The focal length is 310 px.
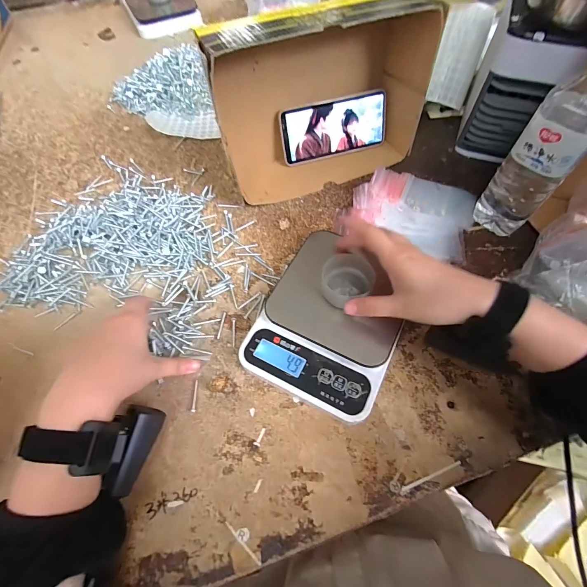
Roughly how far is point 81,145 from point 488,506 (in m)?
1.24

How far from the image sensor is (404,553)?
0.998 feet

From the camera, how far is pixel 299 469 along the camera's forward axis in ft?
0.96

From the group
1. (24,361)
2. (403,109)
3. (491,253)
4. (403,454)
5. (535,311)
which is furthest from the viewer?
(403,109)

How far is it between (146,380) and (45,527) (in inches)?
4.39

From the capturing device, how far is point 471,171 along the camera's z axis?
0.48 m

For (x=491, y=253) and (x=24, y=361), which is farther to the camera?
(x=491, y=253)

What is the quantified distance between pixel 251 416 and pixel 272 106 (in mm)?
405

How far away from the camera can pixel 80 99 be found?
60.2 centimetres

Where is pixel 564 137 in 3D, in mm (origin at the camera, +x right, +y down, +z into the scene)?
(266, -153, 307)

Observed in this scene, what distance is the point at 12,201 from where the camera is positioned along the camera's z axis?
1.559 ft

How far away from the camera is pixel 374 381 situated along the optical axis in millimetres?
313

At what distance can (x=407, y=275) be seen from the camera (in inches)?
10.88

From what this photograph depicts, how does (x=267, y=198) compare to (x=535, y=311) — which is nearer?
(x=535, y=311)

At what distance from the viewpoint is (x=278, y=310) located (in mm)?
340

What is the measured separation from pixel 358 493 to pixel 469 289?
0.20 metres

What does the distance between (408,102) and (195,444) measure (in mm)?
513

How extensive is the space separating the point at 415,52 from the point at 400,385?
41.2cm

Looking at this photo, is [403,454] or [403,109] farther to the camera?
[403,109]

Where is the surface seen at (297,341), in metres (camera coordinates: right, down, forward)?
(0.004, 0.051, 0.336)

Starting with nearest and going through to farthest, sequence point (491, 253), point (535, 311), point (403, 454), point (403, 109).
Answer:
point (535, 311) < point (403, 454) < point (491, 253) < point (403, 109)

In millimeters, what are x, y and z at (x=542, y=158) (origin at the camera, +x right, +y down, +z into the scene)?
(259, -140, 326)

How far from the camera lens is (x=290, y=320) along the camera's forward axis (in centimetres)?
33.5
